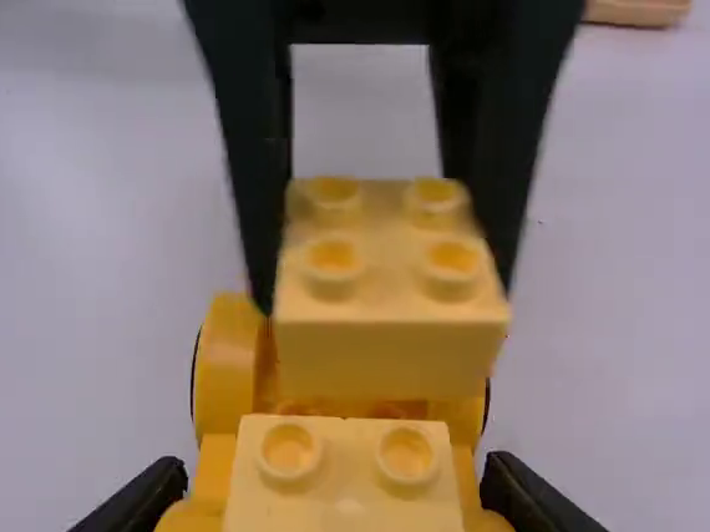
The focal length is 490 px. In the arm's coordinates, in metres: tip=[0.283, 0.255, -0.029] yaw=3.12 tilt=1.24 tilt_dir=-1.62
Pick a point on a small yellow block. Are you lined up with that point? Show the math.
Small yellow block: pixel (391, 292)
Where the gripper would land, going straight down: (340, 482)
Offset right in the image: about 0.005 m
Offset up in the image: about 0.011 m
Image right, in the arm's axes = (cos(yaw), sin(yaw)) = (cos(3.12), sin(3.12)) = (-1.000, 0.022)
Image up, in the arm's axes = (-sin(yaw), cos(yaw)) = (-0.022, -1.000)
Move = offset right * image right + offset up * image up = 0.005 * (-1.000, 0.022) + 0.011 * (-0.022, -1.000) = (-0.005, -0.011) m
Target = tip + move = (0.283, 0.255) + (-0.005, -0.011) = (0.278, 0.244) m
Length of the move = sqrt((-0.005)^2 + (-0.011)^2) = 0.012 m
Lined up (within 0.02 m)? 0.012 < 0.02, so yes
